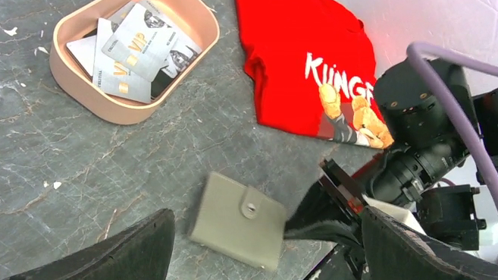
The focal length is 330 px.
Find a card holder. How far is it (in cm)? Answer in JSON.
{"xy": [238, 228], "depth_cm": 34.8}
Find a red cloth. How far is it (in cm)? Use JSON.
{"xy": [307, 46], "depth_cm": 56.1}
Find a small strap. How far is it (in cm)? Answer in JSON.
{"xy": [253, 196], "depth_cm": 37.0}
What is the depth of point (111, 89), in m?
0.31
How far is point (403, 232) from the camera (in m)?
0.11
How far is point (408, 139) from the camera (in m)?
0.29
